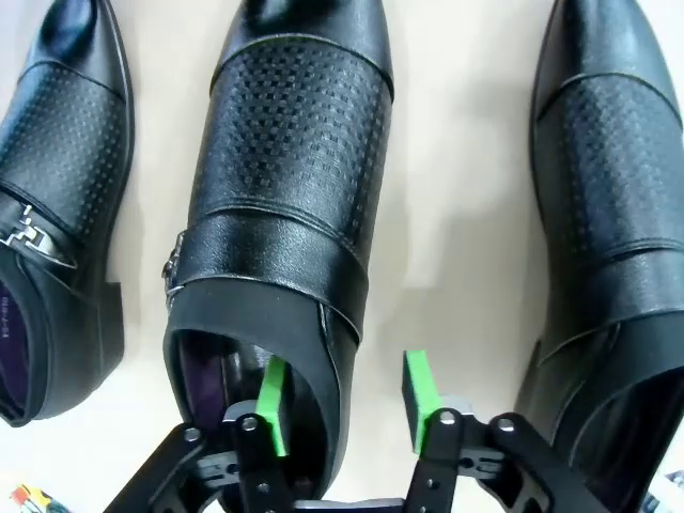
Give the depth of the spot at pixel 644,360 relative to the camera.
a) 19.0 centimetres b) 8.9 centimetres
Answer:
b)
In terms of depth, which comes first from the camera: the spot at pixel 212,250 or the spot at pixel 424,77?
a) the spot at pixel 424,77 b) the spot at pixel 212,250
Answer:
b)
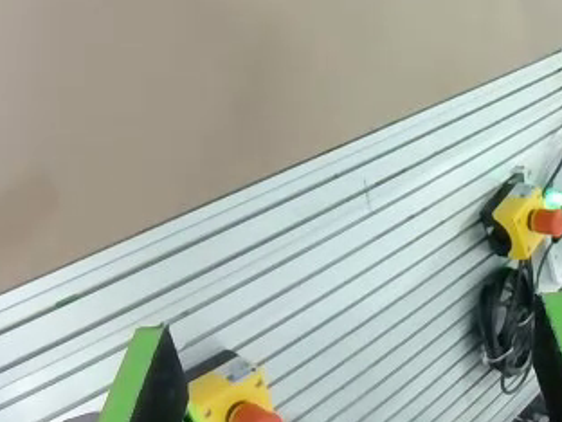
Give the depth of the spot at pixel 226,13 relative to the camera.
a) 41.9 centimetres b) 29.1 centimetres
Answer:
a)
In terms of depth, which comes first from the camera: the spot at pixel 424,399 or the spot at pixel 199,394?
a) the spot at pixel 199,394 b) the spot at pixel 424,399
Answer:
a)
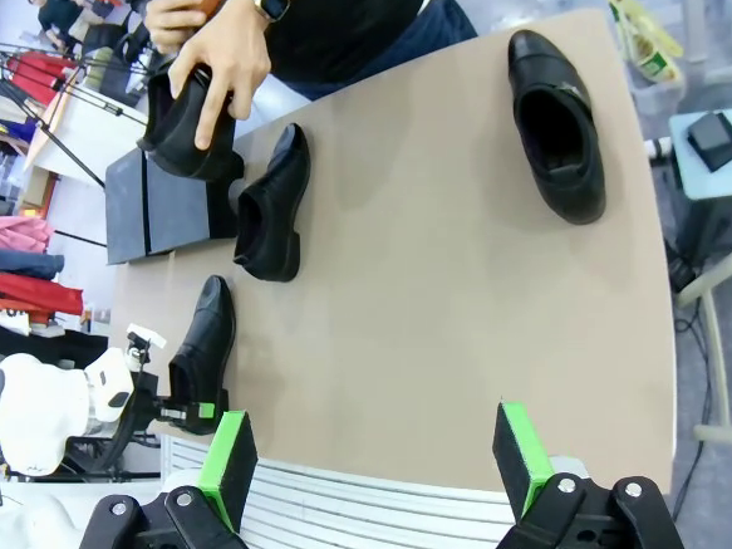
Give the depth of the spot at pixel 42,221 relative to the camera.
a) 69.5 centimetres b) 184.6 centimetres c) 42.6 centimetres d) 113.2 centimetres
Answer:
b)
In terms of depth, which comes first from the camera: the spot at pixel 396,224 or the spot at pixel 583,451?
a) the spot at pixel 396,224 b) the spot at pixel 583,451
Answer:
b)
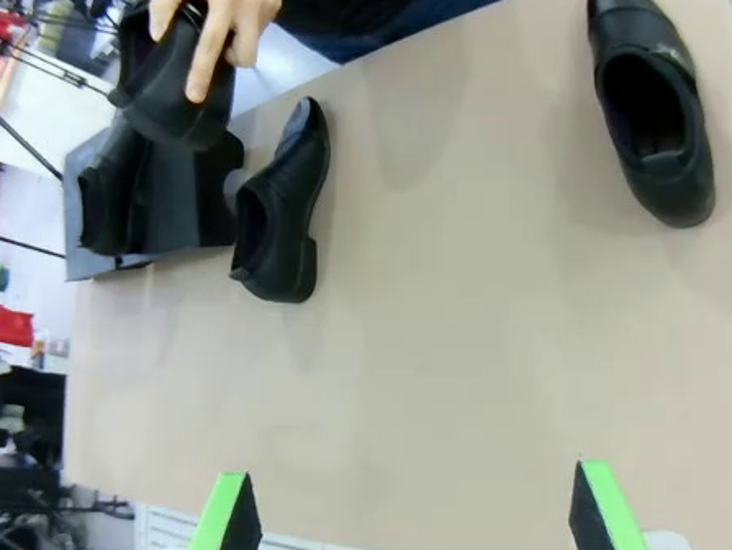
Give the depth of the spot at pixel 698,228 relative to the camera.
a) 22.9 centimetres b) 43.8 centimetres c) 11.9 centimetres d) 83.8 centimetres
Answer:
b)
In terms of depth, which comes first from the camera: the spot at pixel 38,300 or the spot at pixel 108,428?
a) the spot at pixel 108,428 b) the spot at pixel 38,300
Answer:
a)
